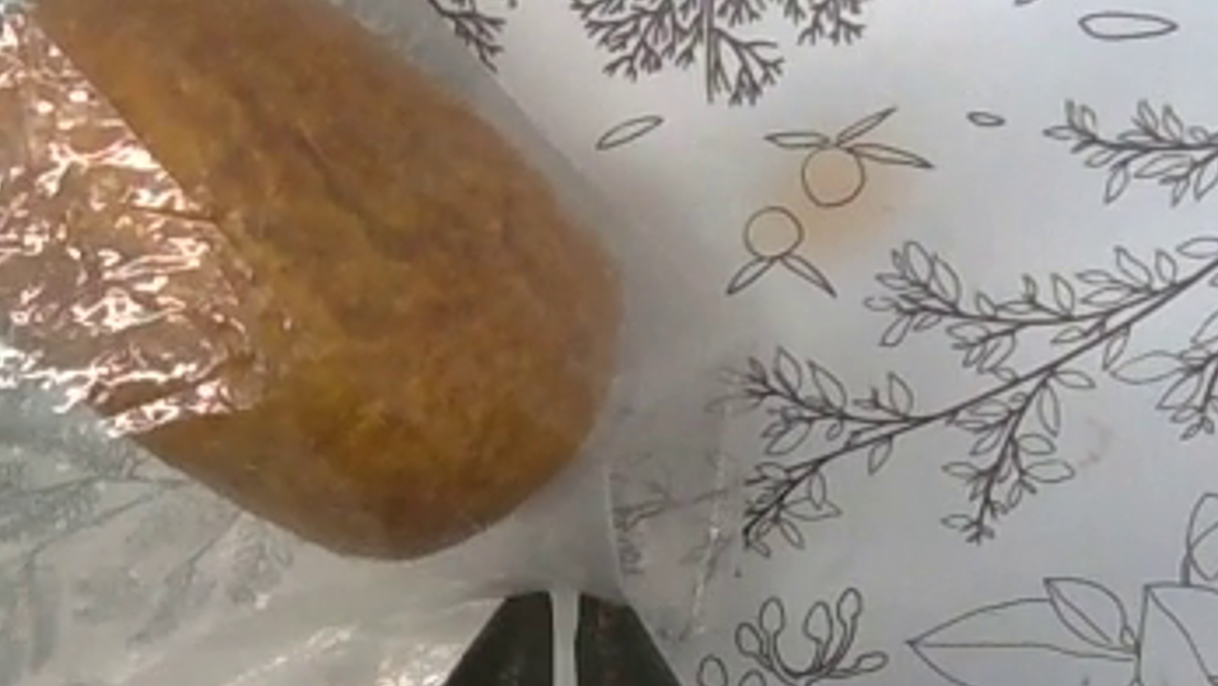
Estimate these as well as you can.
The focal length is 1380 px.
[INFO] the brown fruit at pixel 229,215 range from camera: 0.112m
[INFO] object width the brown fruit at pixel 229,215: 0.041m
[INFO] the brown fruit at pixel 229,215 max extent: 0.060m
